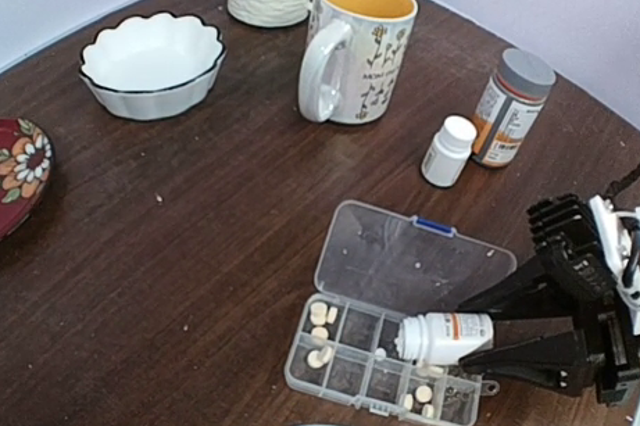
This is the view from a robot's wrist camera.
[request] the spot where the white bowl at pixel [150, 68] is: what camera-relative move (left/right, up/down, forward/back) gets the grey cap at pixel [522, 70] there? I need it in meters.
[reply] Left: 0.338 metres; up: 0.033 metres; forward: 0.085 metres
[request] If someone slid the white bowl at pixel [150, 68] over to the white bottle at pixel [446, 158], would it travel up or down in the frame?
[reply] Down
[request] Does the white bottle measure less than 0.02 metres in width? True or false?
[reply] False
